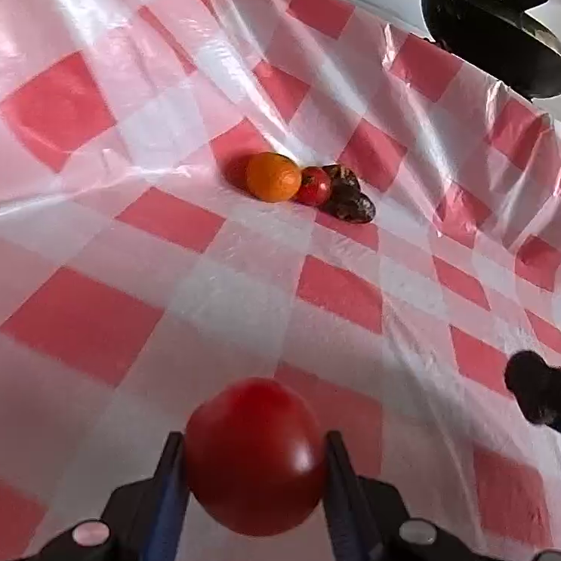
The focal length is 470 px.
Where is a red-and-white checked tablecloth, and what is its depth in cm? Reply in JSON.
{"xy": [78, 318], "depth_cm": 19.0}
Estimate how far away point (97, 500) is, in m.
0.14
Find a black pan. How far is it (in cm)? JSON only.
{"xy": [494, 32], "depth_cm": 48.6}
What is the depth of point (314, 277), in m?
0.28
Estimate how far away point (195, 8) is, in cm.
29.5
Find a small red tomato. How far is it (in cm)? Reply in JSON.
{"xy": [314, 185], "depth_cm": 35.0}
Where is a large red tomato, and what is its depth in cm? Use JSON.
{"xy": [254, 454], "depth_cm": 9.9}
